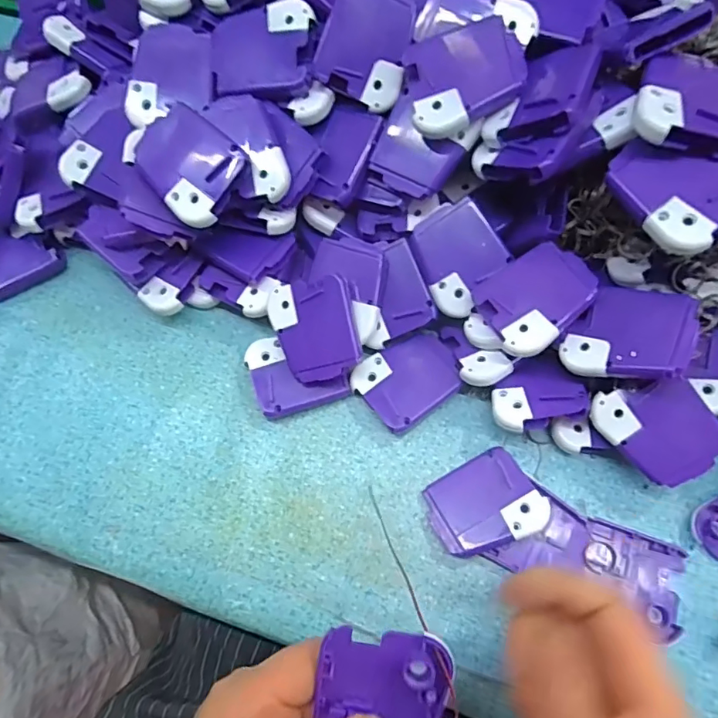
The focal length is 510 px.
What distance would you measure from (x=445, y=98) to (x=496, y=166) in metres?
0.045

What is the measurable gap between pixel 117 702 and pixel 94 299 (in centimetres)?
29.4

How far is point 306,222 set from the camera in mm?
342

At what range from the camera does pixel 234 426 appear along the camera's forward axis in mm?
326

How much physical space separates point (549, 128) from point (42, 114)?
1.110ft

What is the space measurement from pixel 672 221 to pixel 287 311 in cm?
21.1

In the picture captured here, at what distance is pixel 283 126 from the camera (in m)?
0.315

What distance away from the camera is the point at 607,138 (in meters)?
0.265

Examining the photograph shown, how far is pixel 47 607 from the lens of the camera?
639 mm

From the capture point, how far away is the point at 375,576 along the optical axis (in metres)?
0.290

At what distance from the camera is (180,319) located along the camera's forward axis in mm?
357

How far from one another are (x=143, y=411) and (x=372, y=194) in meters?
0.201

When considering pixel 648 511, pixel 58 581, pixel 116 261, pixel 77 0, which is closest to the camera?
pixel 648 511

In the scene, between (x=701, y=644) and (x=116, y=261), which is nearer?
(x=701, y=644)

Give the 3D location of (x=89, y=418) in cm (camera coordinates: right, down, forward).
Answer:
(-17.5, 3.9, 33.4)

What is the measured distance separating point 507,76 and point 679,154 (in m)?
0.095

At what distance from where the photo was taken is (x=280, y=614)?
28.6 centimetres

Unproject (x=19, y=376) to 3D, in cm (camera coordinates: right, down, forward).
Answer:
(-22.7, 1.2, 34.6)

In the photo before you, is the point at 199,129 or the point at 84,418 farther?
the point at 84,418

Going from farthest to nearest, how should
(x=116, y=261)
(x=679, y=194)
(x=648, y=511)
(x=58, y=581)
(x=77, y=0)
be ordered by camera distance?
1. (x=58, y=581)
2. (x=77, y=0)
3. (x=116, y=261)
4. (x=648, y=511)
5. (x=679, y=194)

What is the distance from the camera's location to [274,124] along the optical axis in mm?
312

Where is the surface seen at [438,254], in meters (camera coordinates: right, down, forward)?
(0.048, -0.063, 0.310)

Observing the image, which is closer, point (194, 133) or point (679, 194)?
point (679, 194)
